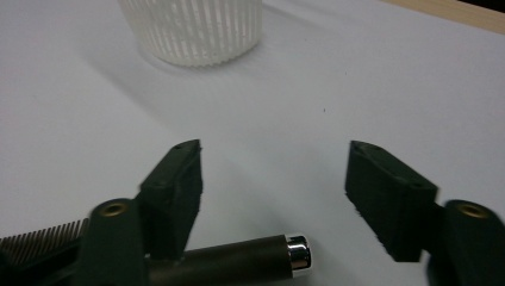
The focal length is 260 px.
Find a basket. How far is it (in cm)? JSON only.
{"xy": [197, 30], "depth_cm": 18.8}
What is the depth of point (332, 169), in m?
0.158
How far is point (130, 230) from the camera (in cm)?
5.9
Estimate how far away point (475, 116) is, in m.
0.176
